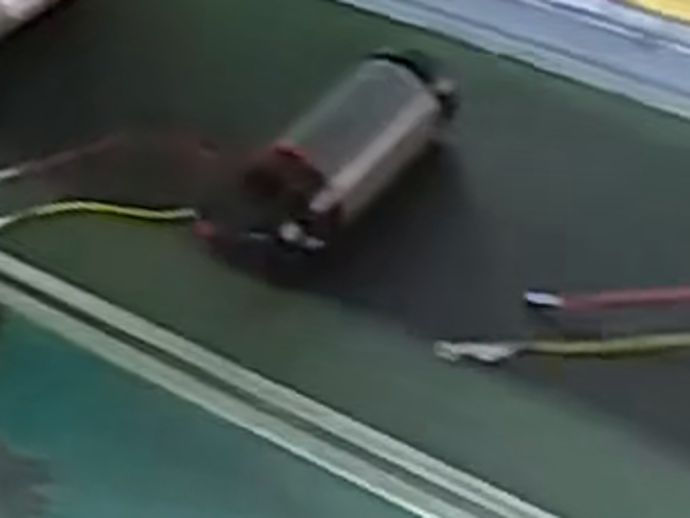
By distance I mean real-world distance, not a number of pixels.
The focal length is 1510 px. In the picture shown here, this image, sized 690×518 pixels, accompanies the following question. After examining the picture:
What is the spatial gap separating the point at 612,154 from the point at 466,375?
194 mm

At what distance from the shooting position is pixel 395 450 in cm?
101.5

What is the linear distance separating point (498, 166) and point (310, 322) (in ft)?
0.597

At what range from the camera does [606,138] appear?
3.569ft

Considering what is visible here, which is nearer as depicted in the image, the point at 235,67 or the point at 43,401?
the point at 43,401

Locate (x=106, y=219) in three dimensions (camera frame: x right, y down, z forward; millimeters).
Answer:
(-179, -30, 1154)

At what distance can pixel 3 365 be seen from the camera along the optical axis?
1031 millimetres

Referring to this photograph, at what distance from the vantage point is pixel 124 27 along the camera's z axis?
1.363 metres

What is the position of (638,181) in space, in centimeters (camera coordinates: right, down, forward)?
(21.1, -5.6, 107.1)

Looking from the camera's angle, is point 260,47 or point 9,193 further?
point 260,47

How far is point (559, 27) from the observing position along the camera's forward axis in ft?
2.270

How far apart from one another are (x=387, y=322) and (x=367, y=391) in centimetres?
6.1

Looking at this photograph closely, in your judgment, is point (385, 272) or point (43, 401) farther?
point (385, 272)

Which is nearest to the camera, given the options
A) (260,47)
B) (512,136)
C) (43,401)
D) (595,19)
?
(595,19)

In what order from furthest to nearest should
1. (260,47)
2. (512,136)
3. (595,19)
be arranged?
(260,47) → (512,136) → (595,19)

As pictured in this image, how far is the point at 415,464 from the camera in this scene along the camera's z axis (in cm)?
99.9

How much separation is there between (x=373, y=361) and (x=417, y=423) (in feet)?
0.196

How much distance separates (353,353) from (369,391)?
0.035m

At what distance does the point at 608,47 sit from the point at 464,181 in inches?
17.87

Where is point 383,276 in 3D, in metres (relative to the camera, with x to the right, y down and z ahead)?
(0.029, 0.013, 1.133)

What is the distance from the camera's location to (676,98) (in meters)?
0.687

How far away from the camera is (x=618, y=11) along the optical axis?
669mm

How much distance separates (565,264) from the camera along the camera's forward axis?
108.5 cm
